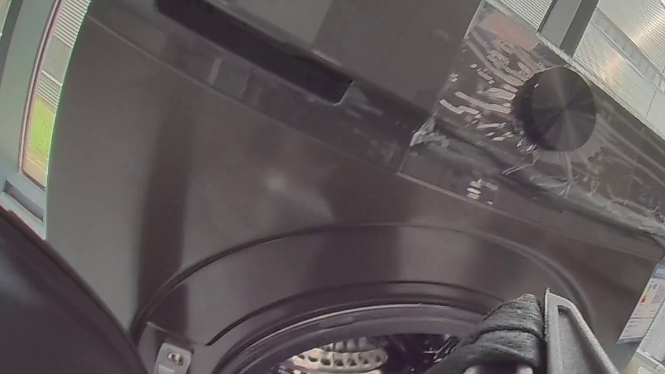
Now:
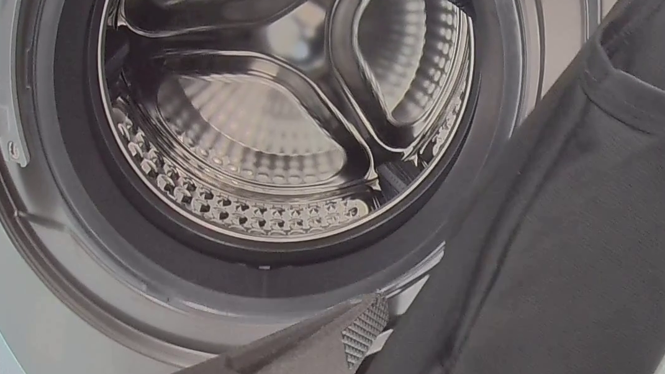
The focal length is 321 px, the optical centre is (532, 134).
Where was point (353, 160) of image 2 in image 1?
[394, 362]
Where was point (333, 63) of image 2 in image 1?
hidden
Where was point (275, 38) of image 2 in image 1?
hidden
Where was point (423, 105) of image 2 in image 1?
hidden
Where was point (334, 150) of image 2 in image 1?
[379, 356]
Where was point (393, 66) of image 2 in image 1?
hidden
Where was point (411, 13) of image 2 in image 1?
hidden
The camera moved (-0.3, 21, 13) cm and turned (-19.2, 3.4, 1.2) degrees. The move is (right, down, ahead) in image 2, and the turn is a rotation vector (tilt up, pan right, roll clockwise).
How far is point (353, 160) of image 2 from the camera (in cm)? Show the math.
Same point in image 1: (394, 362)
Lens distortion: too large to triangulate
Depth ≈ 47.0 cm
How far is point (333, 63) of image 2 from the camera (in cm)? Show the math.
Same point in image 1: hidden, so can't triangulate
Depth ≈ 38.8 cm
